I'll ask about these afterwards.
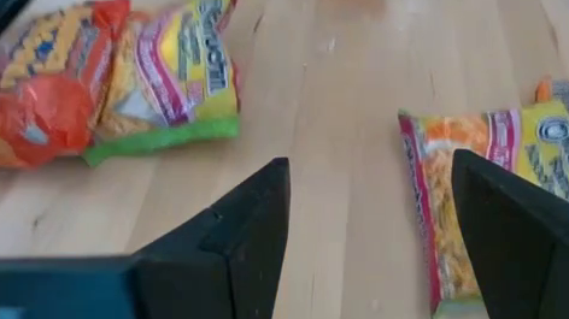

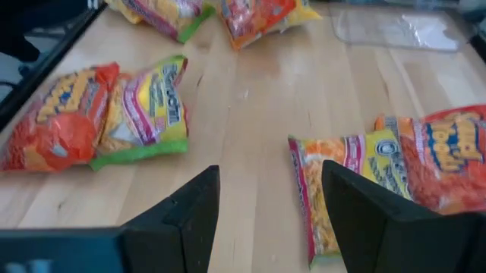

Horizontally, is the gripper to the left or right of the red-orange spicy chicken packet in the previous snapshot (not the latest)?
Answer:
right
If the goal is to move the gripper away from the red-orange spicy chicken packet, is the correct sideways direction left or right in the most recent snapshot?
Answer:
right
